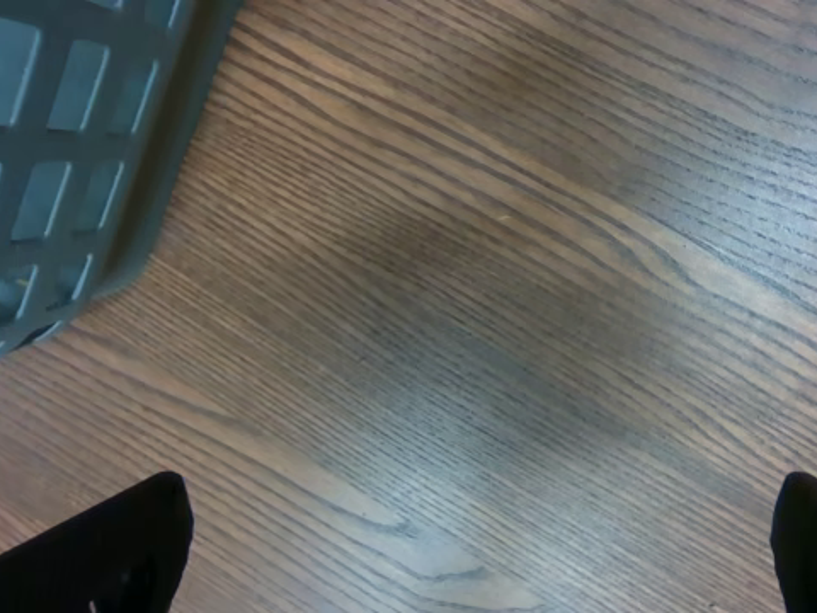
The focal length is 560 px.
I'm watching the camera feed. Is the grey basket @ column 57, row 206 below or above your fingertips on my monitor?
above

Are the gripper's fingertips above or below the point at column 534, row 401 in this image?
below

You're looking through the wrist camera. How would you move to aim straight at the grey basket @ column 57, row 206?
left 5.0 inches, up 1.0 inches

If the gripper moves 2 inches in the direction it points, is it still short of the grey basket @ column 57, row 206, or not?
yes

